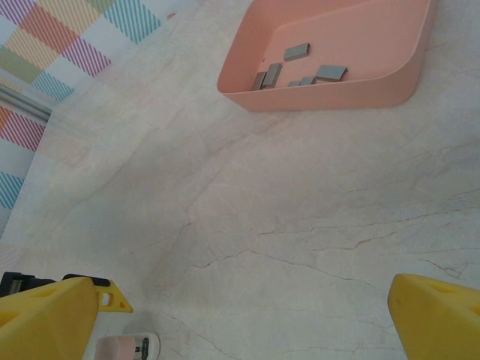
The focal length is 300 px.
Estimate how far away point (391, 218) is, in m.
0.196
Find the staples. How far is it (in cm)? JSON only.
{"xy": [331, 72], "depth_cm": 26.7}
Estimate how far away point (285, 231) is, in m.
0.241
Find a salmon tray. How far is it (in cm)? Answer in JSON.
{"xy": [331, 94], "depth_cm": 22.9}
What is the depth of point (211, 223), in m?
0.293
